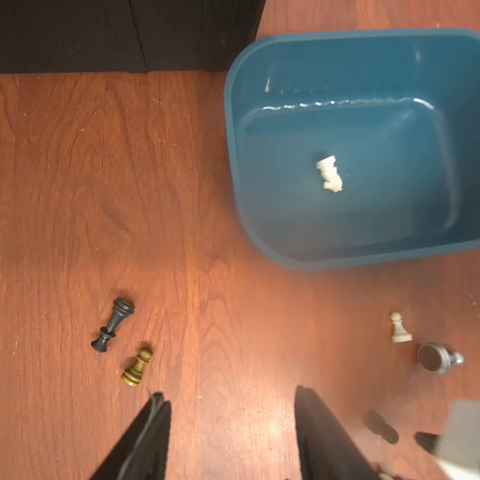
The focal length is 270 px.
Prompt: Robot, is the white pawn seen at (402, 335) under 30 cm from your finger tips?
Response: yep

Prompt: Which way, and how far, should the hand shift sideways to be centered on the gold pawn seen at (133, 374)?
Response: Maybe 3.3 in left.

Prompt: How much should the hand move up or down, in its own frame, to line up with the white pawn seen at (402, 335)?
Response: Go 3.9 in down.

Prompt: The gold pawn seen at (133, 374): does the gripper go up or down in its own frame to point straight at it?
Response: It's down in the gripper's frame.

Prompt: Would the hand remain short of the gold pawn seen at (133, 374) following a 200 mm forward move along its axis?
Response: nope

